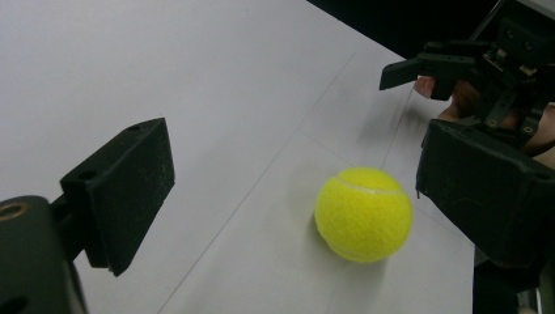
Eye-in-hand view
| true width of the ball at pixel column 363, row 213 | 2.5 inches |
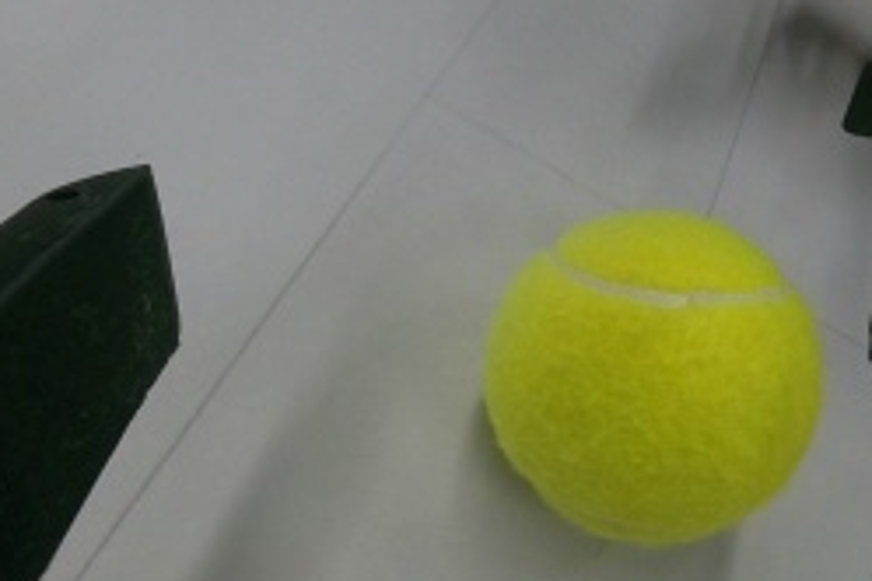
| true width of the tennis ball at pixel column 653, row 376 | 2.5 inches |
